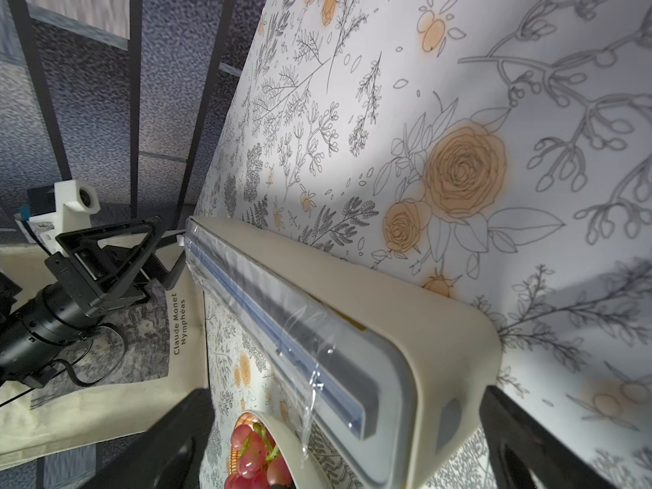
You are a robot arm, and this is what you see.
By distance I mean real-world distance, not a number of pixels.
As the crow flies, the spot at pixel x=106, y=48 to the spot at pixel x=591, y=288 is 49.4 cm.
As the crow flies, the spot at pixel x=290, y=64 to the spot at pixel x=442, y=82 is 17.4 cm.
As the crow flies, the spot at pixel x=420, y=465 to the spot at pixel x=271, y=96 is 30.9 cm.
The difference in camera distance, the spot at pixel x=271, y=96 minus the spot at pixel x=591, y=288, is 20.5 cm.
